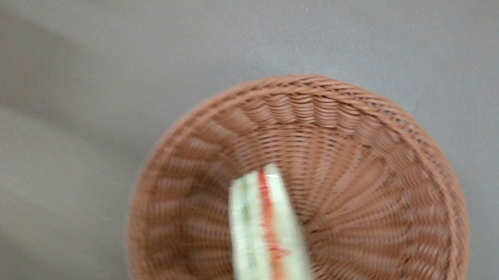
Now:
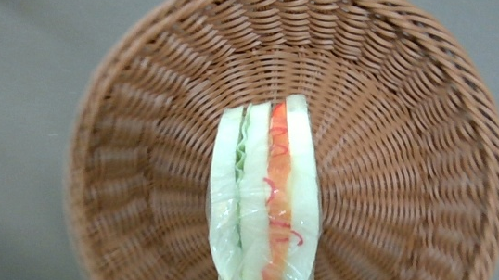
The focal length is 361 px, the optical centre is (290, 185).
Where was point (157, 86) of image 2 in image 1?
[184, 172]
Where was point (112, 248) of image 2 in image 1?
out of view
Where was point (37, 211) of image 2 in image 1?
out of view
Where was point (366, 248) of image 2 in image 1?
[365, 269]
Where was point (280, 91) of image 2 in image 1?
[278, 160]
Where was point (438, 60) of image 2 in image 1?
[393, 128]
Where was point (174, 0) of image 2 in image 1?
[190, 115]
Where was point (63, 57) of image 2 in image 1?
[104, 157]
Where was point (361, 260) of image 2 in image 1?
[362, 279]
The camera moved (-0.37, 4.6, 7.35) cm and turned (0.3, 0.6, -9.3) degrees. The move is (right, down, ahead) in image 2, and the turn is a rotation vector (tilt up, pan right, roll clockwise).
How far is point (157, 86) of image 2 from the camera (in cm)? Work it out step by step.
Match in image 1: (184, 172)
Lens distortion: small
With the camera's turn undone = (184, 172) rotated by (-0.3, -0.6, 9.3) degrees = (183, 157)
Parallax in y = 157 − 86 = 71 px
Pixels from centre = 157 − 185 = -28 px
Depth = (focal length × move down − pixels from centre × move ahead) / parallax = (361 × 4.6 − (-28) × 7.35) / 71 = (1660.6 − (-205.8)) / 71 = 1866.4 / 71 = 26.3 cm
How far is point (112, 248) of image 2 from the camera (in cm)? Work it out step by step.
Match in image 1: out of view, so can't triangulate
Estimated depth ≈ 26.1 cm
